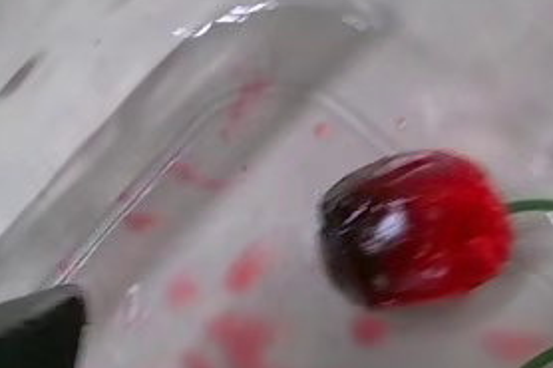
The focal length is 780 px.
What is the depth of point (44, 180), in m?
0.14
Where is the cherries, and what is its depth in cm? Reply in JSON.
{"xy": [414, 227], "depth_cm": 12.5}
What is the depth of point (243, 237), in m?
0.14
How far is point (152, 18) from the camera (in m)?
0.14
